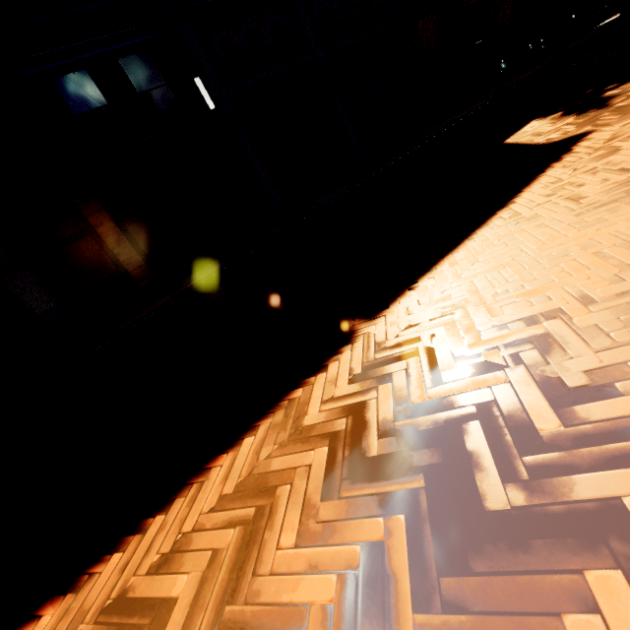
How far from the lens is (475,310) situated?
189 centimetres

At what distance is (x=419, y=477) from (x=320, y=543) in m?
0.44

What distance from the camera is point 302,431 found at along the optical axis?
1.72m

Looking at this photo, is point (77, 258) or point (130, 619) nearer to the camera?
point (130, 619)

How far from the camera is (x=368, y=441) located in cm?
145

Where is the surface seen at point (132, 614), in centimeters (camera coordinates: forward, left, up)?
(129, 75, -123)

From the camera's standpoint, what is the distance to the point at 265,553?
1.23 m

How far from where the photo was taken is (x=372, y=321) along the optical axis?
2.38 metres

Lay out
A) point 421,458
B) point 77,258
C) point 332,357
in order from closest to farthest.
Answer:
point 421,458 → point 332,357 → point 77,258

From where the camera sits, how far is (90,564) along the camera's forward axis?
1.64m

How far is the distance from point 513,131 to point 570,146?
2904mm

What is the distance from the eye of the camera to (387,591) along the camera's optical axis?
95cm

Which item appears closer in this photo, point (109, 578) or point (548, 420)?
point (548, 420)

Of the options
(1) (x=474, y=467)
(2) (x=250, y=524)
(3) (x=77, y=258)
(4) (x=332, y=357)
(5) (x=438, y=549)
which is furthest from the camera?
(3) (x=77, y=258)

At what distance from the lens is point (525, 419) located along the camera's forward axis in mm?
1189

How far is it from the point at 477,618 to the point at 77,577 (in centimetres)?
190

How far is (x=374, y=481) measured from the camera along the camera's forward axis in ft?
4.17

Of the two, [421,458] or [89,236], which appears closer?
[421,458]

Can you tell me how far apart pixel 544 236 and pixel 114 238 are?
1001 cm

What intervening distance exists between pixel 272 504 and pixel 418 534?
668 millimetres

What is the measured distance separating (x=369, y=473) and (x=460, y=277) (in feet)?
5.28

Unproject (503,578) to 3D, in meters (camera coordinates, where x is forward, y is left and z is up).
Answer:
(0.85, -0.51, -0.71)

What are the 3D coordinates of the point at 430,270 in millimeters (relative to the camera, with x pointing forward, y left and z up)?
(2646, -972, 376)
